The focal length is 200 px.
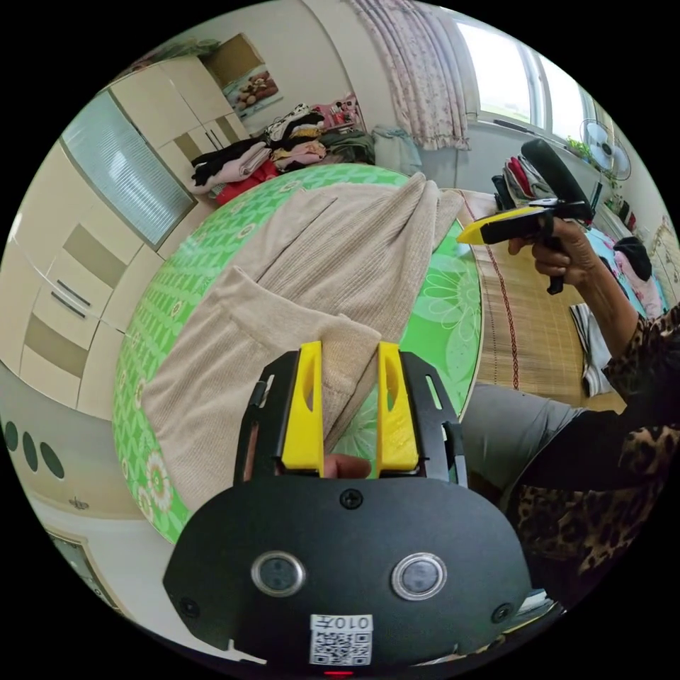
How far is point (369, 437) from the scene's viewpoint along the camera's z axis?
0.612ft

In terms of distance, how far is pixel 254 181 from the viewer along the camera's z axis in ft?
3.090

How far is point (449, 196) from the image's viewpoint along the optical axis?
26.8 centimetres

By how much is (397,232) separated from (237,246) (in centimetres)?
38.5

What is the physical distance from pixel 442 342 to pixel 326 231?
0.853 ft

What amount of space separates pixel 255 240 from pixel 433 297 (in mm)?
386

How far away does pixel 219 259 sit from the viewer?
1.376 feet

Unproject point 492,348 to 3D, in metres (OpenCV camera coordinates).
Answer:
(0.461, 0.008, 0.517)

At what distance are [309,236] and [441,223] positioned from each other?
0.221 metres

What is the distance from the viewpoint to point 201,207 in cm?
92.6

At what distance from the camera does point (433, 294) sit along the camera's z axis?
228 mm

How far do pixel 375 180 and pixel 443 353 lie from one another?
473 mm

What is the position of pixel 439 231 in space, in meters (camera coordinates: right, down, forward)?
(0.145, -0.174, 0.253)

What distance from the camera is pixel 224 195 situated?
88.6cm

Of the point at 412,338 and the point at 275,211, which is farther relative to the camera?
the point at 275,211

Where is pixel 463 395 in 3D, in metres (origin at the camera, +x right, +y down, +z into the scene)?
(0.119, 0.049, 0.174)

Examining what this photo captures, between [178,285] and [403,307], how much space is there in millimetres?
639

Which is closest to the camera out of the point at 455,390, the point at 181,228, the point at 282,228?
the point at 455,390

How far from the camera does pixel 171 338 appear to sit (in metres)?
0.349

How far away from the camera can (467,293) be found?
21.2 centimetres

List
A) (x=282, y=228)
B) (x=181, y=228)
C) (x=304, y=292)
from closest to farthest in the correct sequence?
(x=304, y=292) → (x=282, y=228) → (x=181, y=228)

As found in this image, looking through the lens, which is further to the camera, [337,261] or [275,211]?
[275,211]

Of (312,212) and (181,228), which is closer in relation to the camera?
(312,212)
